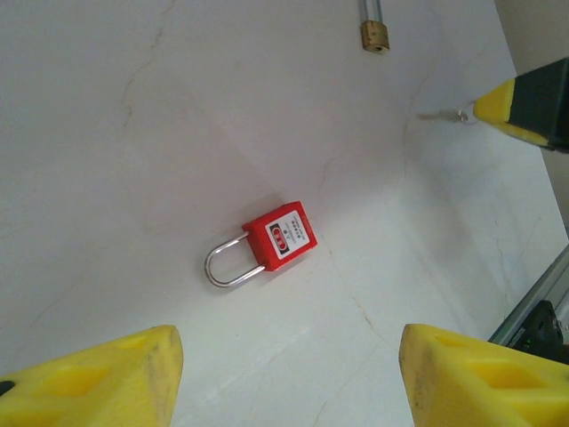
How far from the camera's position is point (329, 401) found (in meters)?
0.287

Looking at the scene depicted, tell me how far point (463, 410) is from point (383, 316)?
28.0 cm

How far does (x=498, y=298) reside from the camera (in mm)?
432

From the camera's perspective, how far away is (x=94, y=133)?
0.715 feet

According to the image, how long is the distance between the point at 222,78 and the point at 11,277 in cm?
18.9

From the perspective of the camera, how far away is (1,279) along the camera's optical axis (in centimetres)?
18.7

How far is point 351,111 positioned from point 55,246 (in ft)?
0.869

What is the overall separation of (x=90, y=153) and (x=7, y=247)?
0.069 metres

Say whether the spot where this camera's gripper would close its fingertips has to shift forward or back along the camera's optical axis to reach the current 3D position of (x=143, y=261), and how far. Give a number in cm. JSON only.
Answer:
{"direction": "forward", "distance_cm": 13.1}

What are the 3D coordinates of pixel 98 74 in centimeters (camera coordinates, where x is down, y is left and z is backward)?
(-8.9, 12.0, -22.3)

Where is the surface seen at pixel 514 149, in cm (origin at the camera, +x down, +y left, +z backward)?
(-9.1, -32.7, -49.4)

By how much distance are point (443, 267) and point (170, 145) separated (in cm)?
30.8

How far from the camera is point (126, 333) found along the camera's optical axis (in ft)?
0.706

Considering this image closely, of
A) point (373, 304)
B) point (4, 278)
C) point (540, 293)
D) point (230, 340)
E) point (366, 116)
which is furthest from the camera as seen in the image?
point (540, 293)

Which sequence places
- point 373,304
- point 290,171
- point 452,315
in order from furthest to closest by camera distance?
point 452,315 → point 373,304 → point 290,171

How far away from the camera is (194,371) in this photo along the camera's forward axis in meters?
0.234

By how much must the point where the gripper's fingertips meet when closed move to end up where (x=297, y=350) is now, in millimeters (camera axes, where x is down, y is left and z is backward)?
(74, -8, -183)

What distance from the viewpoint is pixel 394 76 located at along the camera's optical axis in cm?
37.3

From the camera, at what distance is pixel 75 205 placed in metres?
0.208

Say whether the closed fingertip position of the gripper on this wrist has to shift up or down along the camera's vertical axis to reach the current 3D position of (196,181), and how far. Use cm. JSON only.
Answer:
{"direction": "up", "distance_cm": 5.8}

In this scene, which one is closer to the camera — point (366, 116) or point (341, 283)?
point (341, 283)

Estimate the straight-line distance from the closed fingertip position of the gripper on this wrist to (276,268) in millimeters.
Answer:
159

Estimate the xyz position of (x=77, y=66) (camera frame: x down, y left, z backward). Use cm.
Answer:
(-9.2, 13.0, -21.7)

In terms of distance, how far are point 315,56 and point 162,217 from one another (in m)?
0.201

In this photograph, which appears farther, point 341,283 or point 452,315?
point 452,315

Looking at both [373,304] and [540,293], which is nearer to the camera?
[373,304]

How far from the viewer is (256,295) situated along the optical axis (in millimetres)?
263
